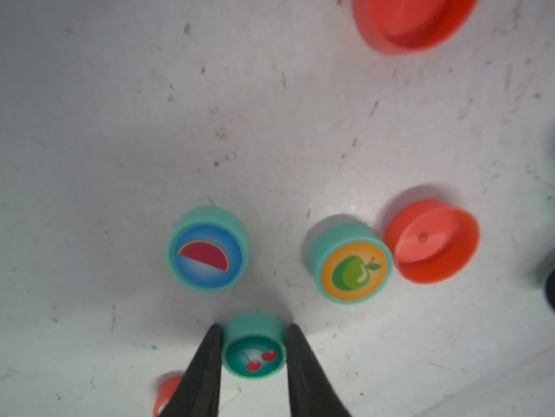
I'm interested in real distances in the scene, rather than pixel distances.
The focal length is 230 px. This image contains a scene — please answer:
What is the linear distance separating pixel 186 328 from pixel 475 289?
11.5 cm

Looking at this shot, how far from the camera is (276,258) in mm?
84

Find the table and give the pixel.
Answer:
[73,181]

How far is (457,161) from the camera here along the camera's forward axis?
0.256ft

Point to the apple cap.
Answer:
(352, 267)

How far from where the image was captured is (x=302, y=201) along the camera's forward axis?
0.077 metres

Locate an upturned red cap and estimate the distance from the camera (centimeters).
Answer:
(433,242), 8.6 centimeters

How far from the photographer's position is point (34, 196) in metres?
0.066

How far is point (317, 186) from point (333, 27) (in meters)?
0.040

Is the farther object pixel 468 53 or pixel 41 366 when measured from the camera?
pixel 41 366

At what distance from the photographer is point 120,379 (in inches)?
3.91

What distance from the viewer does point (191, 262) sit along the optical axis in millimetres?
72

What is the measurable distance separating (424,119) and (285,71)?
43mm

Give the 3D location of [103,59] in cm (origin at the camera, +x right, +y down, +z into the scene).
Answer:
(-4.5, -3.6, 5.6)

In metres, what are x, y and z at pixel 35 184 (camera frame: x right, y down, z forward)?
(-0.075, -0.007, 0.065)

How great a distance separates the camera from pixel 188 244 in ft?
0.230

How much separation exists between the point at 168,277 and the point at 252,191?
4.3cm

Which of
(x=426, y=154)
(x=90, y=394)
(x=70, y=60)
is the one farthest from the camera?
(x=90, y=394)

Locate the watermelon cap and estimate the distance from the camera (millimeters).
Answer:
(208, 253), 72 millimeters

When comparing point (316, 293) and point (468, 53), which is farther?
point (316, 293)

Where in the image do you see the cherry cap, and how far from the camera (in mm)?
[255, 357], 89 mm

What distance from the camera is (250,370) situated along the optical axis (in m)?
0.091
